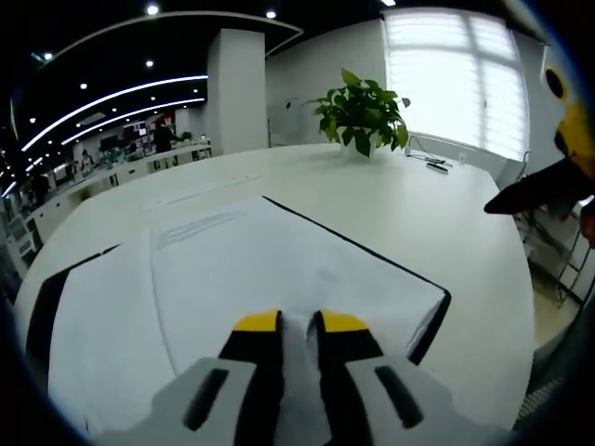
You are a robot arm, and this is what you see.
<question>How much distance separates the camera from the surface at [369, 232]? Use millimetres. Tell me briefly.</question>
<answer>The surface at [369, 232] has a depth from the camera of 229 millimetres.</answer>
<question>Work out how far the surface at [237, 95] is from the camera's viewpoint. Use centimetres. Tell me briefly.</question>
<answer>The surface at [237, 95] sits 220.3 centimetres from the camera.</answer>
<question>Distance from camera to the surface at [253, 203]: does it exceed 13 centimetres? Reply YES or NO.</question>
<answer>YES.</answer>
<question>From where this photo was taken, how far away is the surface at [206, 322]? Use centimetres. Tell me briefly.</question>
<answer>The camera is separated from the surface at [206, 322] by 10.8 centimetres.</answer>
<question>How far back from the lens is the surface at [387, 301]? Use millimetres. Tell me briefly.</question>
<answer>The surface at [387, 301] is at a depth of 121 millimetres.</answer>
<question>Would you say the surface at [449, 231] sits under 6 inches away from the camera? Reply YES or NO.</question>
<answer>NO.</answer>
